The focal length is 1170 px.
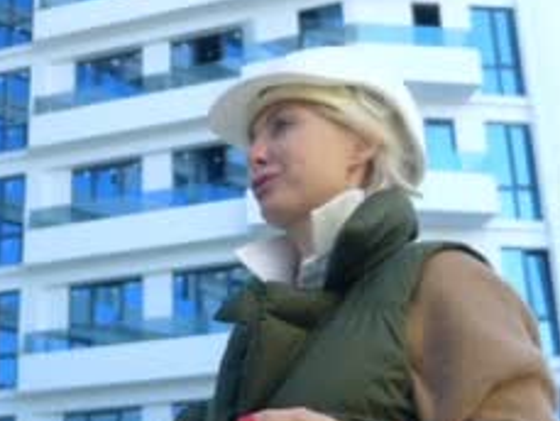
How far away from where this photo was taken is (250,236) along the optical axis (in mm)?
23682

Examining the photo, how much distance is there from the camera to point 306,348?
214cm

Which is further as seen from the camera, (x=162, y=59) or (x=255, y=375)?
(x=162, y=59)

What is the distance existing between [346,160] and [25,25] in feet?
89.3

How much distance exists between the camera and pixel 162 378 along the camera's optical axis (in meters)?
23.0

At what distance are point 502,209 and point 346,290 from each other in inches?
881

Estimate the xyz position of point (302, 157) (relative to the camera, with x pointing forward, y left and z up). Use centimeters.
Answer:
(237, -4, 11)

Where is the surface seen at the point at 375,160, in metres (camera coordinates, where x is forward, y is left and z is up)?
(2.45, -0.19, 0.10)

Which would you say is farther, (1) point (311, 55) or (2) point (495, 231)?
(2) point (495, 231)

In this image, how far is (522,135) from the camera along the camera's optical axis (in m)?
25.1

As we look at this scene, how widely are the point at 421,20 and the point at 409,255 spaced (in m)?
24.2

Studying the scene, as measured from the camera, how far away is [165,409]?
23250mm

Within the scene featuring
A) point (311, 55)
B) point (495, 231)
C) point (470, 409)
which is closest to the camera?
point (470, 409)

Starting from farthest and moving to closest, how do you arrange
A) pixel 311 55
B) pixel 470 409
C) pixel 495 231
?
pixel 495 231 > pixel 311 55 > pixel 470 409

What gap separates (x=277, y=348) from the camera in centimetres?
215

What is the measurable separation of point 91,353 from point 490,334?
2231 cm

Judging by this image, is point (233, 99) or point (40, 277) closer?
point (233, 99)

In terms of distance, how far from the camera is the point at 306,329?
2.18 m

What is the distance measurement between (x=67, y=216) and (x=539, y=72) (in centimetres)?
1047

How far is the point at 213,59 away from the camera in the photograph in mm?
26487

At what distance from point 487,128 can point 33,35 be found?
10908 millimetres

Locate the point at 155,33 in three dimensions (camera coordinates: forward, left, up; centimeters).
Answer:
(2671, 286, 408)

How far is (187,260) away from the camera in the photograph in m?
24.2
